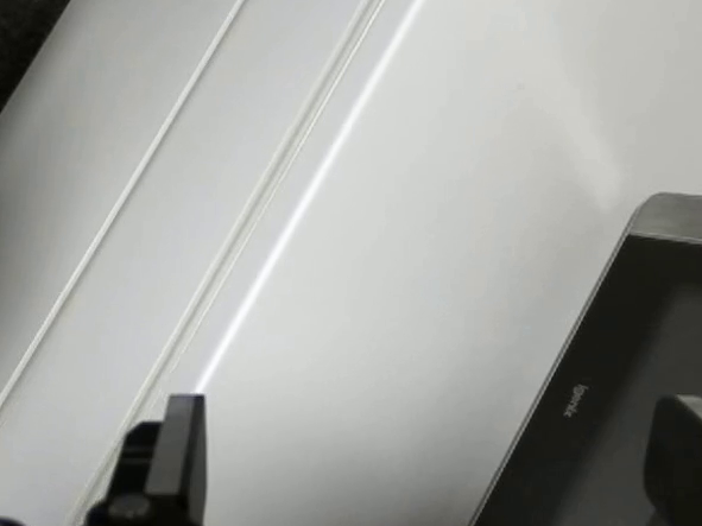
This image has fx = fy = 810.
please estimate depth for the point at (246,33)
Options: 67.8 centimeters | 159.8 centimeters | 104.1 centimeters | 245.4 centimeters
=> 67.8 centimeters
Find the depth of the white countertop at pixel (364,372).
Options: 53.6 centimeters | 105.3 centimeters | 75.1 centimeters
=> 53.6 centimeters
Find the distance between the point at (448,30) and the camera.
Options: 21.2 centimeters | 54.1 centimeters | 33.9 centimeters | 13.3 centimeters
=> 54.1 centimeters
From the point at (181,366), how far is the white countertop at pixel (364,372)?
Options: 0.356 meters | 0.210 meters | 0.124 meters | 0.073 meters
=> 0.124 meters
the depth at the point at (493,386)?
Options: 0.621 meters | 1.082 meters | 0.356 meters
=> 0.621 meters
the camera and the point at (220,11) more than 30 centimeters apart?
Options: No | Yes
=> Yes
